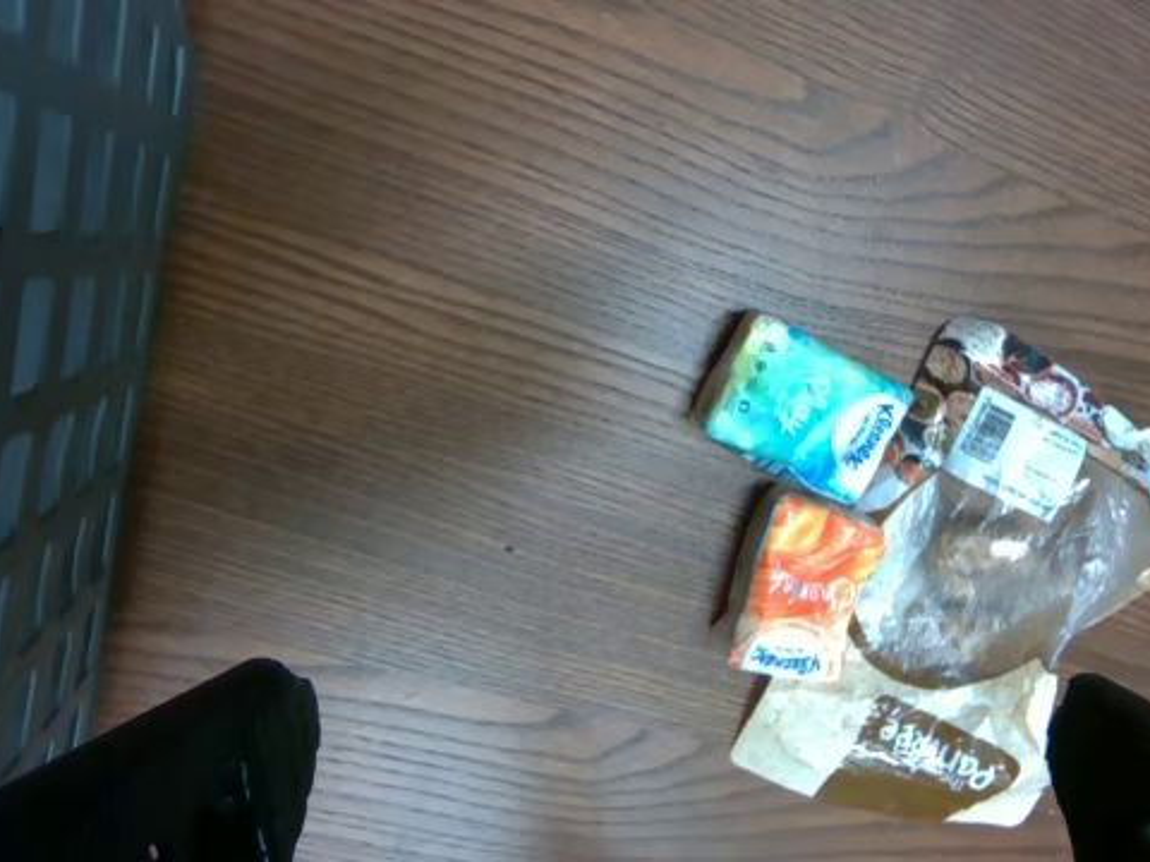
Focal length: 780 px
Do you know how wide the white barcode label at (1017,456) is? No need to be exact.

approx. 5 centimetres

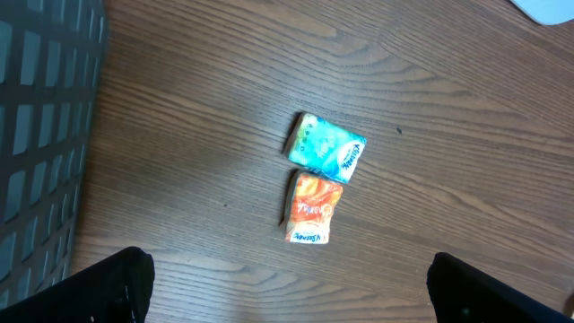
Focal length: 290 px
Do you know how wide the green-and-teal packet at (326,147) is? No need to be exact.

approx. 5 centimetres

